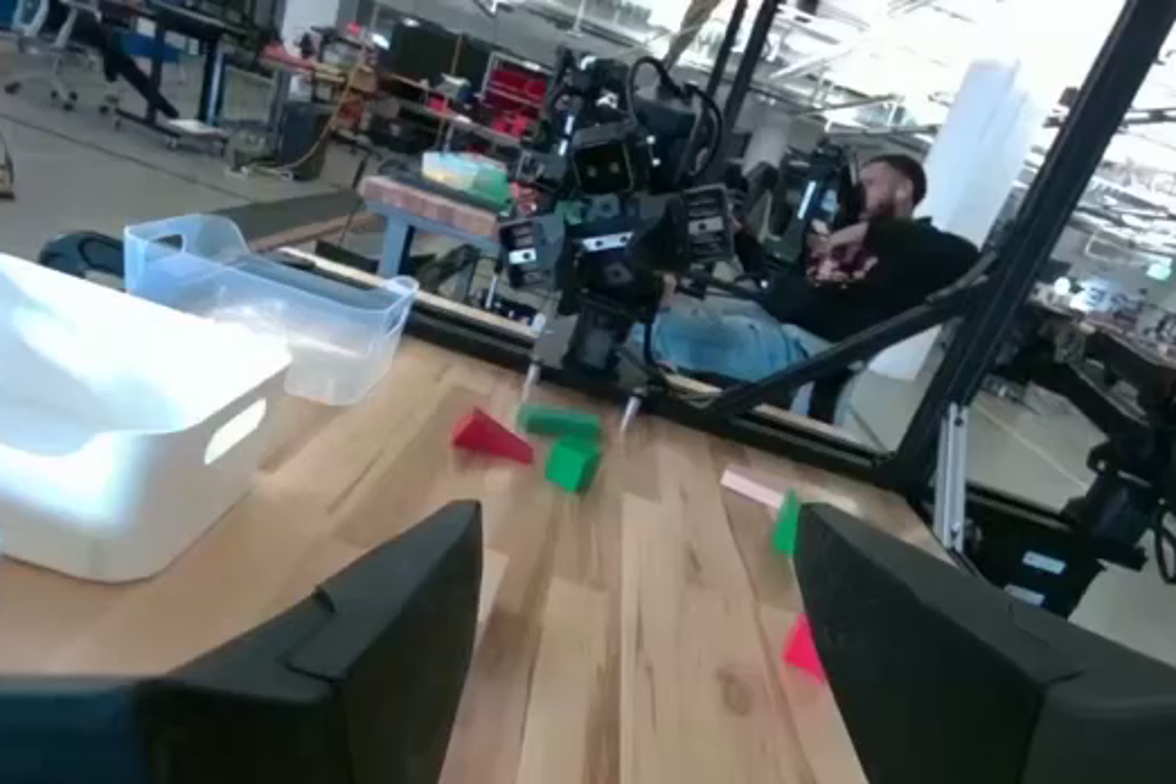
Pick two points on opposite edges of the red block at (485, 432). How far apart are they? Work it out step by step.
Real size ≈ 5.6 cm
Endpoints: (458, 425), (527, 444)
Size in the image = √((527 - 458)² + (444 - 425)²) = 72 px
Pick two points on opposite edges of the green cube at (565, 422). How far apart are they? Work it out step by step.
Real size ≈ 7.5 cm
Endpoints: (518, 416), (600, 428)
Size in the image = √((600 - 518)² + (428 - 416)²) = 83 px
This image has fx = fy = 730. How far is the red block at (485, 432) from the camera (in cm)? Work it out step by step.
Depth = focal length × real size / size in the image = 730 × 5.6 / 72 = 56.8 cm
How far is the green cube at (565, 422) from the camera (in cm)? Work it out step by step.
Depth = focal length × real size / size in the image = 730 × 7.5 / 83 = 66.0 cm
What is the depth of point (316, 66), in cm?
399.5
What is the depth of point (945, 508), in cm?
71.6
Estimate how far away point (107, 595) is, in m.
0.32
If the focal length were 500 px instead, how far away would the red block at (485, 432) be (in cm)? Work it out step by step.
Depth = focal length × real size / size in the image = 500 × 5.6 / 72 = 38.9 cm
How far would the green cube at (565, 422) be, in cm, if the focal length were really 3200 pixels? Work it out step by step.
Depth = focal length × real size / size in the image = 3200 × 7.5 / 83 = 289.2 cm
